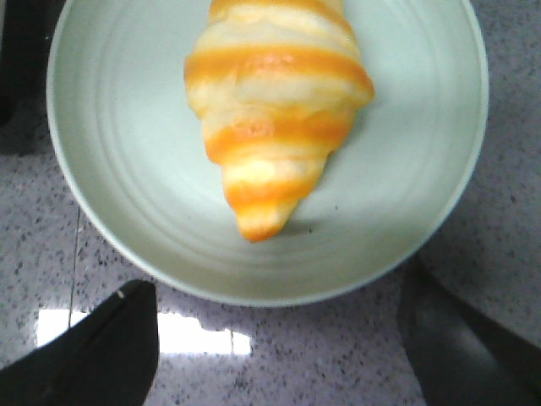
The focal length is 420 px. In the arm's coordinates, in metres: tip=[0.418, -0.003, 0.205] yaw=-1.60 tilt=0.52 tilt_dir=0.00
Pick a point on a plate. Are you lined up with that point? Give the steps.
Plate: pixel (141, 177)
Spot straight below the gripper: (280, 291)
Offset right in the image ≈ -0.067 m
Offset up in the image ≈ 0.054 m
Image right, in the arm's axes = (cos(yaw), sin(yaw)) = (cos(-1.60), sin(-1.60)) = (-0.029, -1.000)
Image up, in the arm's axes = (-sin(yaw), cos(yaw)) = (1.000, -0.029)
Move = offset right × image right + offset up × image up = -0.067 × (-0.029, -1.000) + 0.054 × (1.000, -0.029) = (0.056, 0.065) m
New position = tip + move = (0.418, -0.003) + (0.056, 0.065) = (0.474, 0.062) m
Distance to move = √(0.056² + 0.065²) = 0.086 m
Lined up (within 0.02 m)? 0.086 ≥ 0.02, so no
